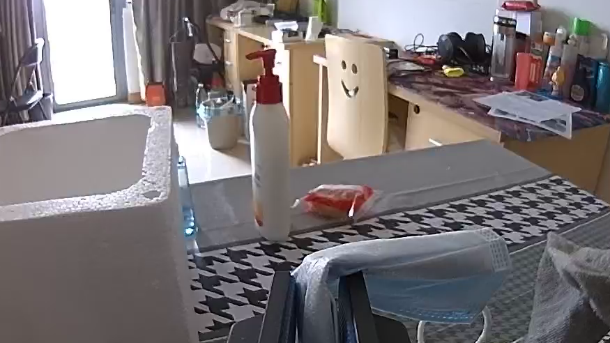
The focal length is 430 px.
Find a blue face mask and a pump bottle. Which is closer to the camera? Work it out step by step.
Blue face mask: pixel (403, 281), depth: about 12.6 cm
Pump bottle: pixel (269, 162), depth: about 42.2 cm
Depths: 12.6 < 42.2
Closer to the camera: blue face mask
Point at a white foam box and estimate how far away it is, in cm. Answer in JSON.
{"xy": [55, 232], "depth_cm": 18.8}
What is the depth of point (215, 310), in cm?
35.3
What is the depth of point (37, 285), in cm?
19.6
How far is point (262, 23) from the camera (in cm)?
271.4
